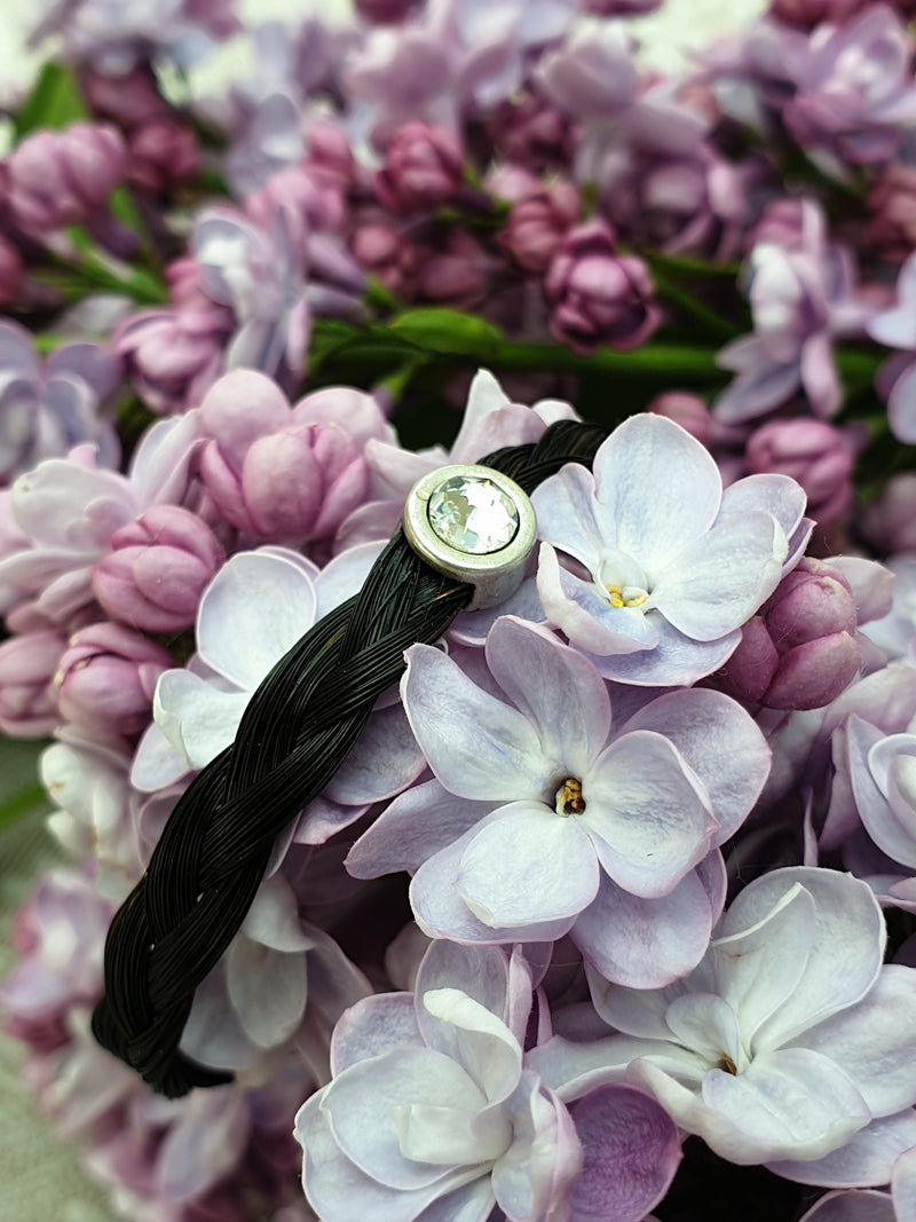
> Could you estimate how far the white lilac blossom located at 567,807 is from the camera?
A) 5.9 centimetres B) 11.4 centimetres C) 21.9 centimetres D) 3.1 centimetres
B
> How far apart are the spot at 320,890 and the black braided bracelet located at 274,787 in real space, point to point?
1.4 centimetres
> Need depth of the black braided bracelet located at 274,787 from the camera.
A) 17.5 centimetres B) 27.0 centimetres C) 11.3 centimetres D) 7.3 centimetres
C
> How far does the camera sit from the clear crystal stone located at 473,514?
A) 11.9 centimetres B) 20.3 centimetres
A
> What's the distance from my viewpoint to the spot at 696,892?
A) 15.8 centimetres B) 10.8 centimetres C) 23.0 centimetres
B
